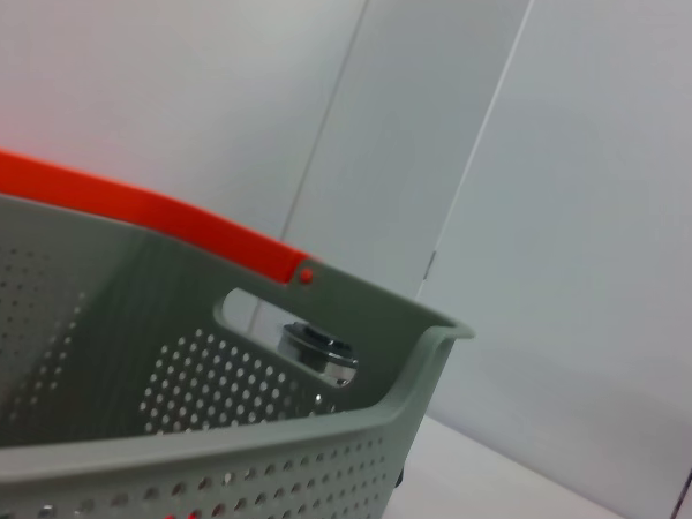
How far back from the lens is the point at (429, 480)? 0.712 m
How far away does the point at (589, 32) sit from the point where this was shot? 0.919 m
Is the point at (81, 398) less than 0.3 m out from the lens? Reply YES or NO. NO
